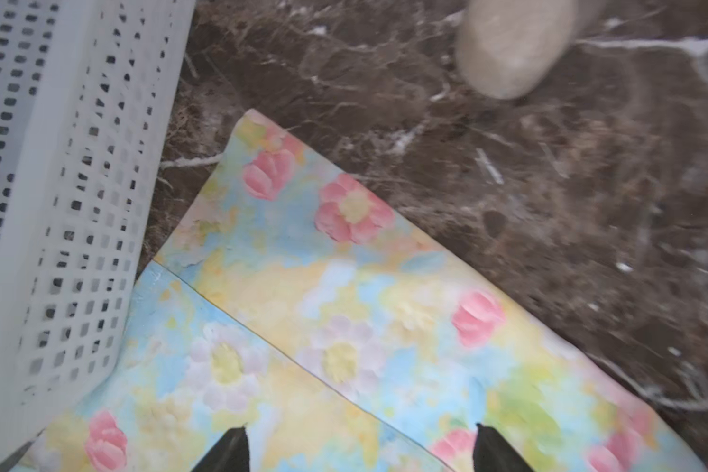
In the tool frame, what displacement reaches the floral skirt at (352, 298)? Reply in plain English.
Using the gripper's own axes, the move from the fingertips to the floral skirt at (352, 298) is 0.5 cm to the left, 2.2 cm down and 11.2 cm forward.
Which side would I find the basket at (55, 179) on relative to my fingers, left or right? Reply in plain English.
With the gripper as reference, the basket at (55, 179) sits to the left.
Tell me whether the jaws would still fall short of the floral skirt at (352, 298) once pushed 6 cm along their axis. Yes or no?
Yes.
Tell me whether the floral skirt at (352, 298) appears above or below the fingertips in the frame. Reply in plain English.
The floral skirt at (352, 298) appears above the fingertips in the frame.
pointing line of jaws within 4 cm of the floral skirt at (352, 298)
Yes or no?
Yes.
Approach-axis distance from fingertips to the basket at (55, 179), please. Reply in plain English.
Counting only the direction the gripper points, the basket at (55, 179) is ahead of the jaw tips by 7.1 cm.
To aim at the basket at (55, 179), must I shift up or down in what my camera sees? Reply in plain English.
In the wrist camera image, pointing straight at the basket at (55, 179) requires the gripper to move up.
